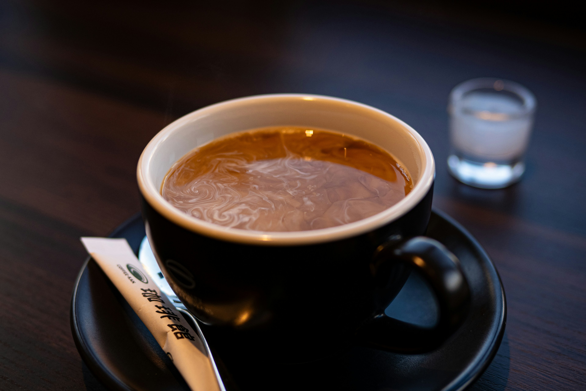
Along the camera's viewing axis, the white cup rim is 0.239 metres out.
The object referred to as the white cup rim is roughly 0.094 metres long.
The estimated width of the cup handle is 0.031 metres.
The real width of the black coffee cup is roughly 0.116 metres.
